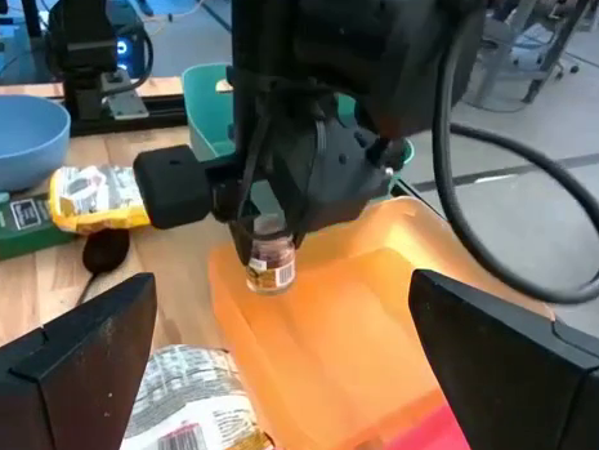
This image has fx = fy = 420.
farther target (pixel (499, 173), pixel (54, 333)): pixel (499, 173)
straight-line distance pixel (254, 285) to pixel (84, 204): 194 millimetres
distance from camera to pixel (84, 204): 395 millimetres
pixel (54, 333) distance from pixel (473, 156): 2837 millimetres
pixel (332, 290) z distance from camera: 443 millimetres
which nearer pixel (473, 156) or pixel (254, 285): pixel (254, 285)
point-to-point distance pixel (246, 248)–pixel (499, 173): 2554 millimetres
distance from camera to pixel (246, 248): 318 millimetres
